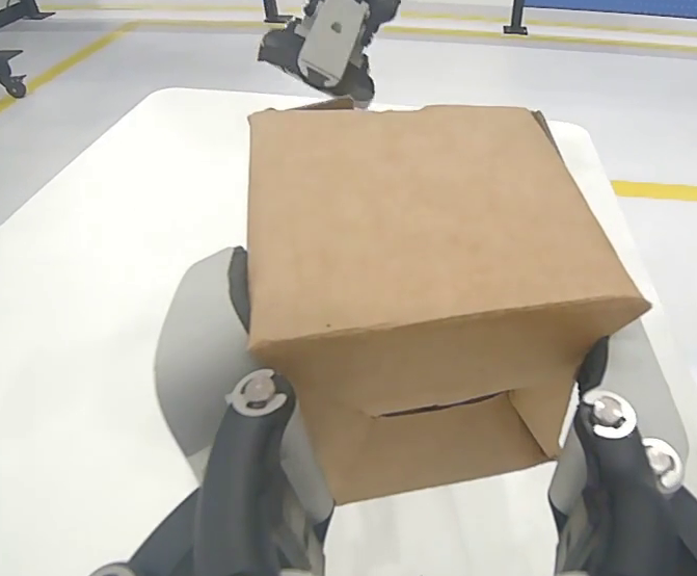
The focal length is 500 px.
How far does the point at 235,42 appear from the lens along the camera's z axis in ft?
9.253

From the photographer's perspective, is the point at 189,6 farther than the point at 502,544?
Yes

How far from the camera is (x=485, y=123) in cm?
13.5

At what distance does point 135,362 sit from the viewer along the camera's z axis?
371mm

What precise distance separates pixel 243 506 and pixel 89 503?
0.270 m

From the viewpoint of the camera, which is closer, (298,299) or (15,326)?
(298,299)

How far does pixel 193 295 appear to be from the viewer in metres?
0.103

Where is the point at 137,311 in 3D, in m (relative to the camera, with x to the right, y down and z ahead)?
(-0.160, 0.018, 0.411)

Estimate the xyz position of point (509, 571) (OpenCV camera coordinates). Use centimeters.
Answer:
(8.3, 14.9, 24.7)

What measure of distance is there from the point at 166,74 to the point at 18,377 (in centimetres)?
247.9

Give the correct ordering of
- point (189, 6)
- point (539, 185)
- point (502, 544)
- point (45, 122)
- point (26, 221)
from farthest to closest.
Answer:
point (189, 6), point (45, 122), point (26, 221), point (502, 544), point (539, 185)

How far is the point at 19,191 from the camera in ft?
5.849

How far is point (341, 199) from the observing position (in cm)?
11.5

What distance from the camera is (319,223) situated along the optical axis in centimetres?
11.0

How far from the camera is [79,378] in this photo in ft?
1.193

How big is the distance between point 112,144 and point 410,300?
616mm

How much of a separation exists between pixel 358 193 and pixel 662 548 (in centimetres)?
8.9

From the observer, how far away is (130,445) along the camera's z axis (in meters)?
0.322

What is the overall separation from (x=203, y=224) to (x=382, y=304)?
42.7 cm

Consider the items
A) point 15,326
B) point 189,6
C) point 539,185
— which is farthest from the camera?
point 189,6

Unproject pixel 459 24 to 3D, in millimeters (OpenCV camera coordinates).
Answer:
(655, -1584, 2899)

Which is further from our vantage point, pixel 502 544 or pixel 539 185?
pixel 502 544

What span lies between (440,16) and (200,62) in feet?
4.615
